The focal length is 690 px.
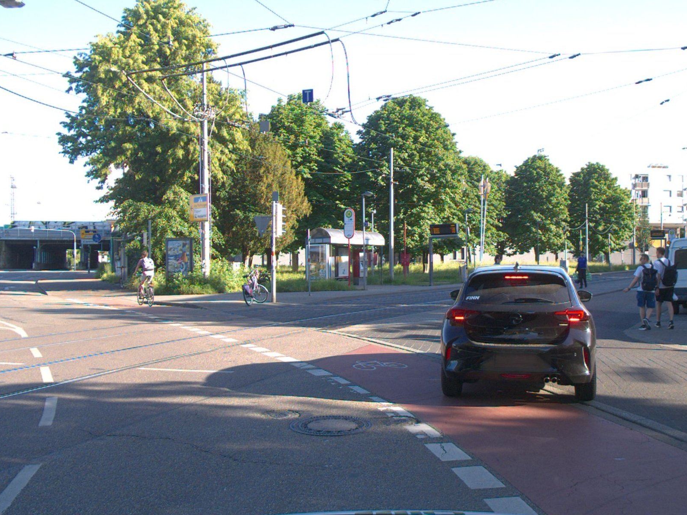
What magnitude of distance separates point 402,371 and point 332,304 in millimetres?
13904

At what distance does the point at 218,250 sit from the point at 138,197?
18.2 feet

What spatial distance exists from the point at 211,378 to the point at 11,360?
13.3ft

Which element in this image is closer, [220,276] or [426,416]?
[426,416]

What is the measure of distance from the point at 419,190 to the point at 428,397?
143 feet

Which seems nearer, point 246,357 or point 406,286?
point 246,357

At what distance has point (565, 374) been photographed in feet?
21.5

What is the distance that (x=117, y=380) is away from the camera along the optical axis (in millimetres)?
9188

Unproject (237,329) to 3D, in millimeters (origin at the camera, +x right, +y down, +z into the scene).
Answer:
(-2404, 1550, 15825)

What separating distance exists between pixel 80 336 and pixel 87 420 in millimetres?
8283

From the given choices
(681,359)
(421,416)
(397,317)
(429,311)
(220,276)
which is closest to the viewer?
(421,416)

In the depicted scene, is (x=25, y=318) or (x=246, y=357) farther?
(x=25, y=318)

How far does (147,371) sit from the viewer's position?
9941 mm

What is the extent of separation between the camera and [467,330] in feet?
23.7

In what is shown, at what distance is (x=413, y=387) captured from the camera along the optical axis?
851 centimetres

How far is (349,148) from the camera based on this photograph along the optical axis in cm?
6019

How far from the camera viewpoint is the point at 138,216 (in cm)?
3808

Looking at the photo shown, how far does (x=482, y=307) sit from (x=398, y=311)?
1309 centimetres

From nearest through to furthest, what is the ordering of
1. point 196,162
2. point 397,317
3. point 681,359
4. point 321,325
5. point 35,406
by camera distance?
point 35,406 < point 681,359 < point 321,325 < point 397,317 < point 196,162

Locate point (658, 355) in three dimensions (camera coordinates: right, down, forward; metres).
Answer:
(5.20, 1.55, 11.22)

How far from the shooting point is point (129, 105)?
35.6 metres

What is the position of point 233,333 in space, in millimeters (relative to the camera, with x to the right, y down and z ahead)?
(-2320, 1533, 14730)

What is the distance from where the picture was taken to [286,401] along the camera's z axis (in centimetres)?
765
